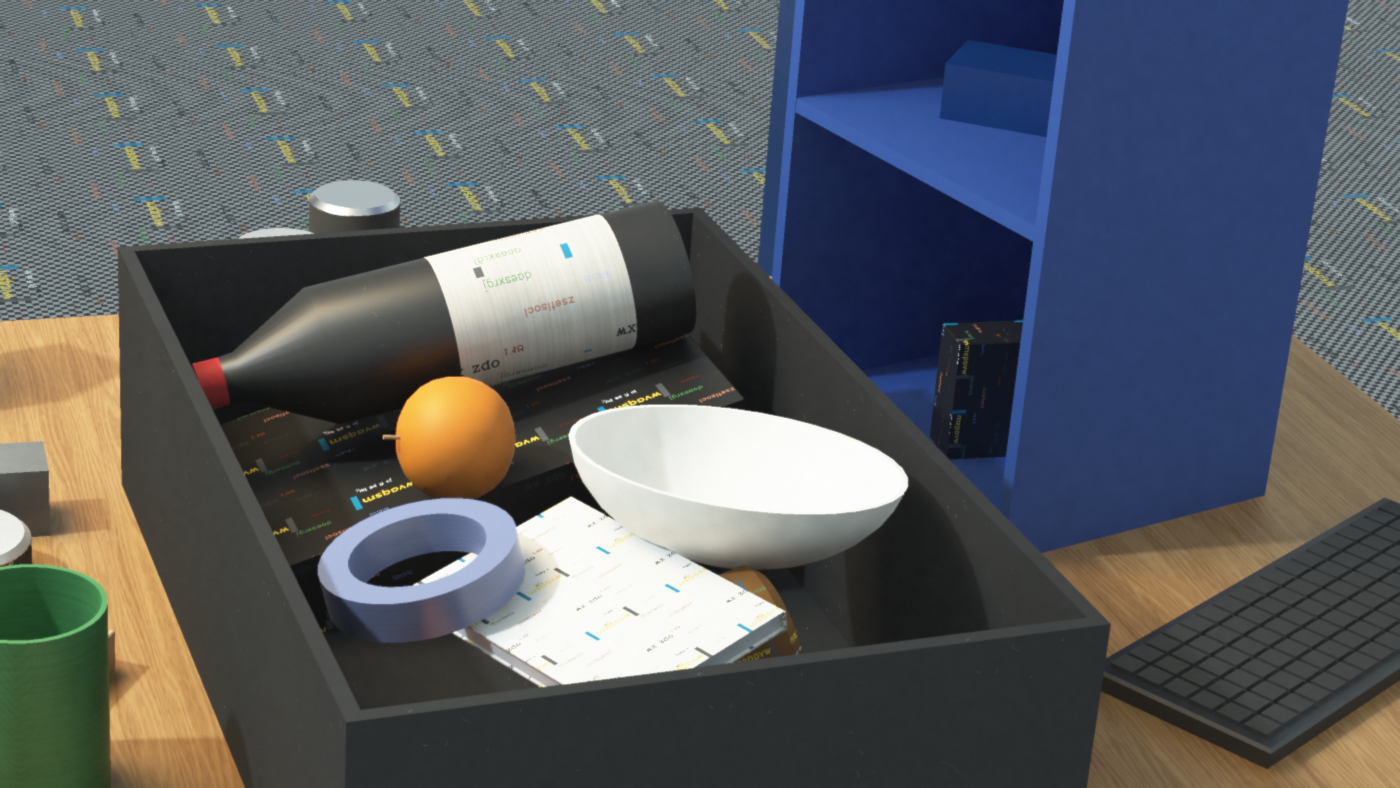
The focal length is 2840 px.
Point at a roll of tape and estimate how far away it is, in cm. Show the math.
Location: (429, 599)
Edges: (324, 596), (519, 544)
Apparent size = √((519 − 324)² + (596 − 544)²) = 202 px
Real size ≈ 10.7 cm
Distance = focal length × real size ÷ apparent size = 2840 × 10.7 ÷ 202 = 150.4 cm
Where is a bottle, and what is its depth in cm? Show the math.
Location: (466, 318)
Edges: (426, 257), (456, 376)
Apparent size = √((456 − 426)² + (376 − 257)²) = 123 px
Real size ≈ 7.7 cm
Distance = focal length × real size ÷ apparent size = 2840 × 7.7 ÷ 123 = 177.8 cm
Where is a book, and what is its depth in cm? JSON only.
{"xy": [613, 605], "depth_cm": 150.6}
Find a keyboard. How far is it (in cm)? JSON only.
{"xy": [1278, 645], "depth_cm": 176.2}
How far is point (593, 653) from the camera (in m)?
1.47
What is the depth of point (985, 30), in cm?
205.6
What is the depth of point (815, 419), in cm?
177.3
